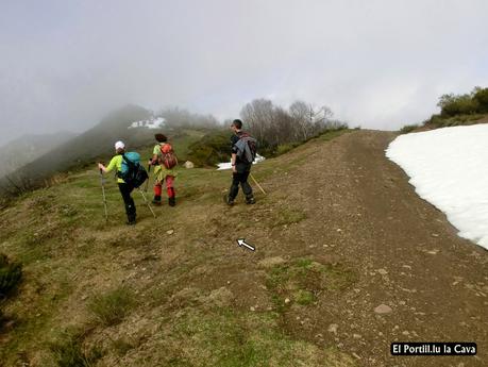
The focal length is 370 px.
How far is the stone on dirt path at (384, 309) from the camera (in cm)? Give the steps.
Endpoints: (374, 310), (392, 308)
Actual span ≈ 29.1 cm
Span in pixels = √((392 - 374)² + (310 - 308)²) = 18 px
Depth = focal length · actual span / span in pixels = 370 · 29.1 / 18 = 598.2 cm
